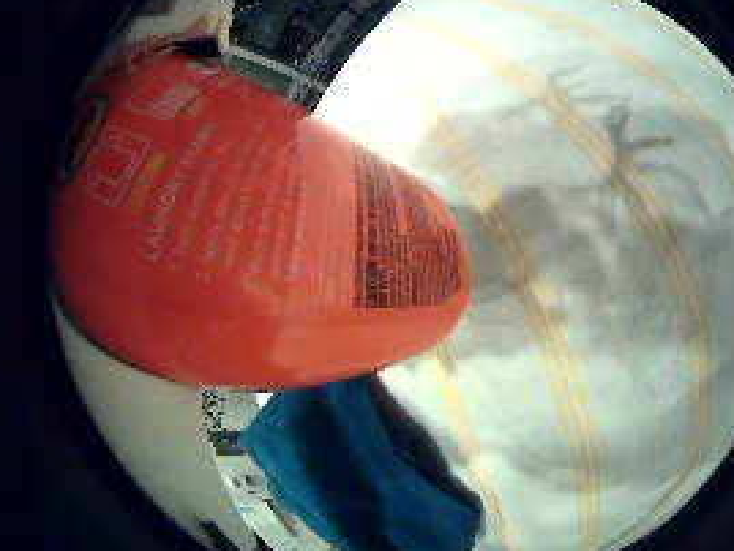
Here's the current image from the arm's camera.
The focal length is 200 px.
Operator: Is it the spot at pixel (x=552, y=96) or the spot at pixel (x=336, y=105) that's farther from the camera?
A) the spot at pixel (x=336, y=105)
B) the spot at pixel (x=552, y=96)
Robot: A
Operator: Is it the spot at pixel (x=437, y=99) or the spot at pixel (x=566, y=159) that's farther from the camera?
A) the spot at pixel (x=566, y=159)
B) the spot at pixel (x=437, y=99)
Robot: B
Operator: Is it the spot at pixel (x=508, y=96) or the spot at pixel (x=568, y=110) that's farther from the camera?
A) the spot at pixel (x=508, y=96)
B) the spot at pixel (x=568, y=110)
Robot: A
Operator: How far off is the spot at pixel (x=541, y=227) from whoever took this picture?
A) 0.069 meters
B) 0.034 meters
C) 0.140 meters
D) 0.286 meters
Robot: A
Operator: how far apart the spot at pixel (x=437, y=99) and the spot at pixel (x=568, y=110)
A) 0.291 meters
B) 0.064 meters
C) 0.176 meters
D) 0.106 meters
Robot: D
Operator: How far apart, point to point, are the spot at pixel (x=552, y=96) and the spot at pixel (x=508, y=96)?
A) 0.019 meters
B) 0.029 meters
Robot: B
